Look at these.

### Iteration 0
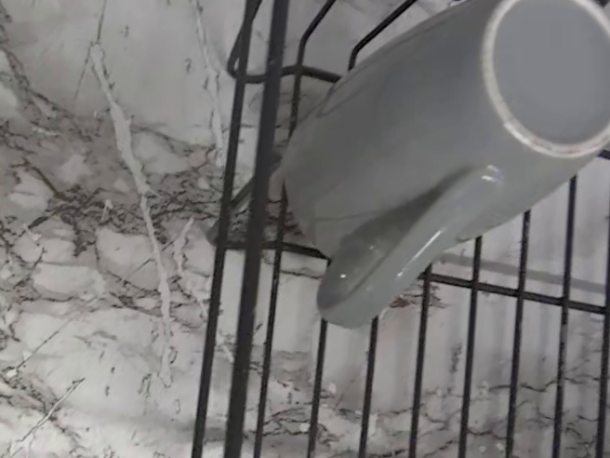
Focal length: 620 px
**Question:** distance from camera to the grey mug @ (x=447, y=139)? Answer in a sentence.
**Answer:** The grey mug @ (x=447, y=139) sits about 8.9 inches away.

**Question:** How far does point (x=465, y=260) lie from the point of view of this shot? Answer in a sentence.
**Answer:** The depth is 14.4 inches.

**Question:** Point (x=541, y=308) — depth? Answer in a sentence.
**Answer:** It's about 15.1 inches away.


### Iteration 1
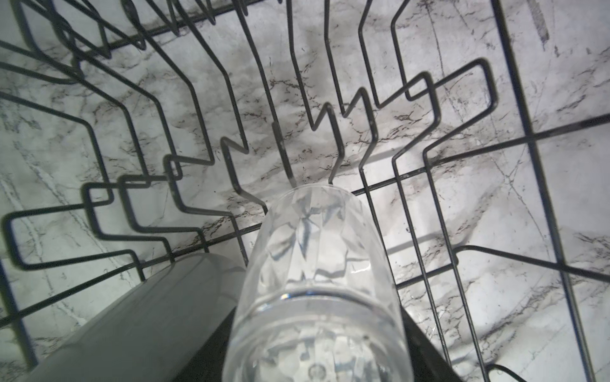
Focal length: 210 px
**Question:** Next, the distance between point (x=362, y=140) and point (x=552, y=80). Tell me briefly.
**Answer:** Best guess: 6.9 inches.

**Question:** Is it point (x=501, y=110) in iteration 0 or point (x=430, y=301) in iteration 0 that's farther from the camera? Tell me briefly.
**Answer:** Point (x=430, y=301) in iteration 0, I'd say.

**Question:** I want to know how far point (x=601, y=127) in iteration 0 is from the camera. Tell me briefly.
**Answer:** About 9.3 inches from the camera.

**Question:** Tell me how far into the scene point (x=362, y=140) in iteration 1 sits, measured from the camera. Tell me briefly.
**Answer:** Maybe 7.0 inches.

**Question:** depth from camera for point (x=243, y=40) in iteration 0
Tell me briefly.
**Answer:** Depth: 13.0 inches.

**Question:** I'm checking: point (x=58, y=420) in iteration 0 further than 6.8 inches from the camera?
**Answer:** yep

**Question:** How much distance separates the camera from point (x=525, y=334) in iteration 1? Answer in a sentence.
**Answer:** I'd estimate 7.7 inches.

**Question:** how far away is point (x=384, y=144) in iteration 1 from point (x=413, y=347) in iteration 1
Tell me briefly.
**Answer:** Around 5.6 inches.

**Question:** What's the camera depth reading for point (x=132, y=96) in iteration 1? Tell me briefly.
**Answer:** Close to 6.6 inches.

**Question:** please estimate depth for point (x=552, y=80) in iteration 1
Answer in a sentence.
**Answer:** It's roughly 7.3 inches from the lens.

